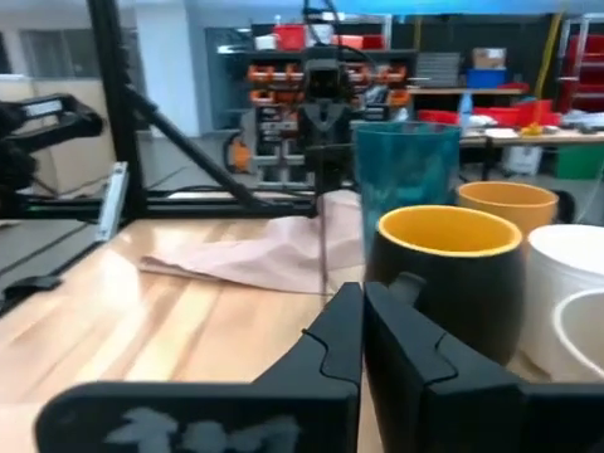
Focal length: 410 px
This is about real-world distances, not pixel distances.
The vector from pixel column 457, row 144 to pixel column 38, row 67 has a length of 542 cm.
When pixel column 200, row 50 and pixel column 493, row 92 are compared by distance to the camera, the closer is pixel column 493, row 92.
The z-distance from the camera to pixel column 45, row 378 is 36 cm.
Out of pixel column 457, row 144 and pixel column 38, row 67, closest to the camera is pixel column 457, row 144.
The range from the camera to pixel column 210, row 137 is 528 cm.
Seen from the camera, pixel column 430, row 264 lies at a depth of 22 cm.
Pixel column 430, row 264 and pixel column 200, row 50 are 557 cm apart.
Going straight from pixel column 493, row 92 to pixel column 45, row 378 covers 416 cm.
